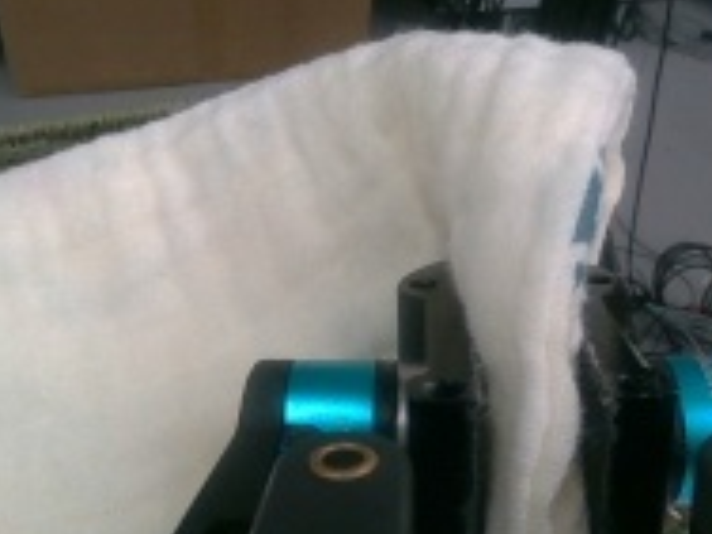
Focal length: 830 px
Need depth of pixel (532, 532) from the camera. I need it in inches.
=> 3.1in
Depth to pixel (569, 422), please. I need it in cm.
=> 8.0cm
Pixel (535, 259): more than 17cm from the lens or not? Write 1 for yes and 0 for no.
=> 0
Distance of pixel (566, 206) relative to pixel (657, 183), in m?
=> 1.765m
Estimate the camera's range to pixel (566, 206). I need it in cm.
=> 9.3cm
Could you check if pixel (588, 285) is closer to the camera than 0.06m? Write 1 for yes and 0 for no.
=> 0
